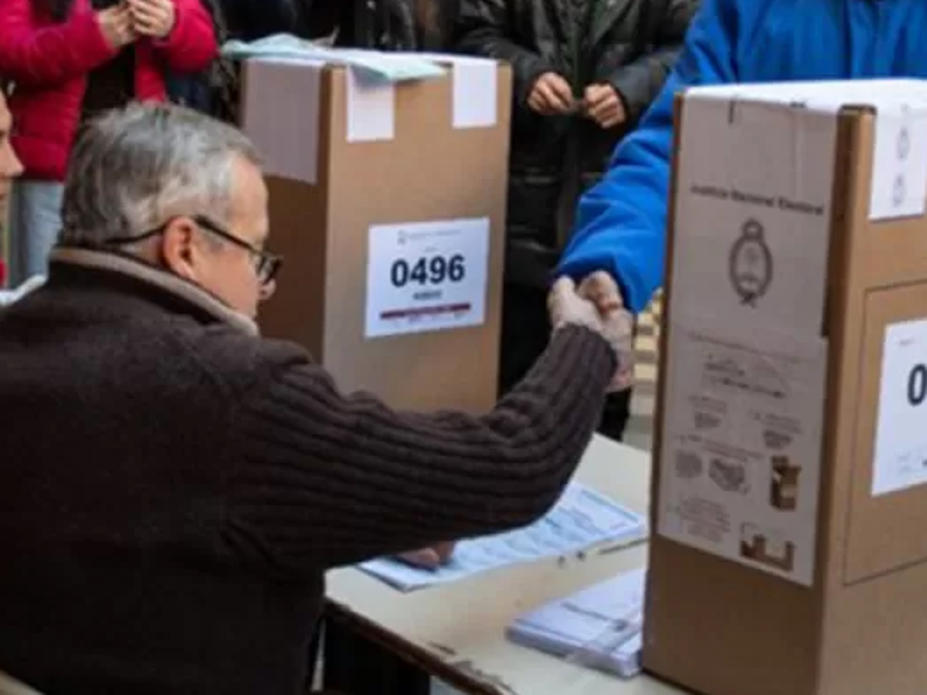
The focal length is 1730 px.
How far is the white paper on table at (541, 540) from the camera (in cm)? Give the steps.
Endpoints: (357, 569), (639, 513)
Real size ~ 35.0 cm
Size in pixels = sqrt((639 - 357)**2 + (569 - 513)**2) = 288 px
Distance = focal length * real size / size in pixels = 1730 * 35.0 / 288 = 210.2 cm
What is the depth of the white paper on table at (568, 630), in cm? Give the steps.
Endpoints: (508, 628), (642, 628)
Real size ~ 13.9 cm
Size in pixels = 642 - 508 = 134 px
Distance = focal length * real size / size in pixels = 1730 * 13.9 / 134 = 179.5 cm
